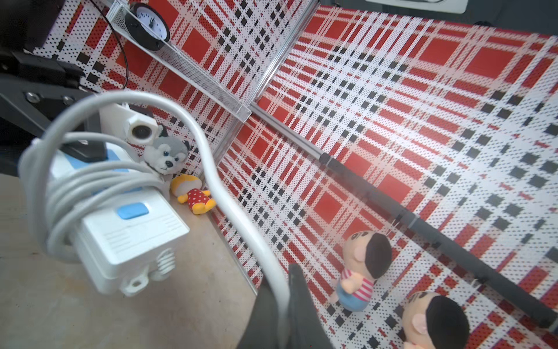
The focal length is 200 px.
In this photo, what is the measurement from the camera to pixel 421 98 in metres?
0.54

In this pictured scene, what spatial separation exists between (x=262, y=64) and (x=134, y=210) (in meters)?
0.83

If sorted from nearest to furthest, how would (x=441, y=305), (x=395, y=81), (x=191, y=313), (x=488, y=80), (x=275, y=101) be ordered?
(x=441, y=305) → (x=191, y=313) → (x=488, y=80) → (x=395, y=81) → (x=275, y=101)

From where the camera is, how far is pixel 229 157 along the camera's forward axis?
2.947ft

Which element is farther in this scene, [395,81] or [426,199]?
[395,81]

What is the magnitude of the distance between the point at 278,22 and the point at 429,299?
93.4 cm

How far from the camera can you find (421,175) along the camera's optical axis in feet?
1.64

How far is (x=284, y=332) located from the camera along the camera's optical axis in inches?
2.77

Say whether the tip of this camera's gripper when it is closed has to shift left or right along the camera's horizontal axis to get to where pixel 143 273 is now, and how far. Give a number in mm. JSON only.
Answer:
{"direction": "left", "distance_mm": 99}

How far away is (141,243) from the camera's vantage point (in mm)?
133

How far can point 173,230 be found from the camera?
0.505 ft

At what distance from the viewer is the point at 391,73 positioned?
600 mm

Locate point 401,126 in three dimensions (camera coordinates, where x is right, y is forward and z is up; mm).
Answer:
(339, 551, 117)

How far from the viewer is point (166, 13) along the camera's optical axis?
557 mm

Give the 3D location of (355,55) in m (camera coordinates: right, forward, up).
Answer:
(0.259, 0.679, 0.375)

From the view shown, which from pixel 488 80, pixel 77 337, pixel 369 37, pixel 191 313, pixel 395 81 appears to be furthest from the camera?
pixel 369 37

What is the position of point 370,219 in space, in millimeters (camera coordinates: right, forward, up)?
(250, 543, -124)

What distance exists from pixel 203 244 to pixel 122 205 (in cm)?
56.1

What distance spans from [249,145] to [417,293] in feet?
2.29

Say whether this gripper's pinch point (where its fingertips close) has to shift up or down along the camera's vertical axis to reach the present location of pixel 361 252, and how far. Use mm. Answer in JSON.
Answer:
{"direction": "down", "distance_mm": 110}

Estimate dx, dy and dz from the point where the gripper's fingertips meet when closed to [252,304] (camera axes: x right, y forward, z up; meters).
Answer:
(-0.085, 0.479, -0.314)

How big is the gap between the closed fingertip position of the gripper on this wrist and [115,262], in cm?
10.2

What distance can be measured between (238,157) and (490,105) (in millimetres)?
799

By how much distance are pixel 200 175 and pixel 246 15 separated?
2.089 feet

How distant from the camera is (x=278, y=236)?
0.69 metres

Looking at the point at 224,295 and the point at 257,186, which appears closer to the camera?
the point at 224,295

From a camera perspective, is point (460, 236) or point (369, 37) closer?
point (460, 236)
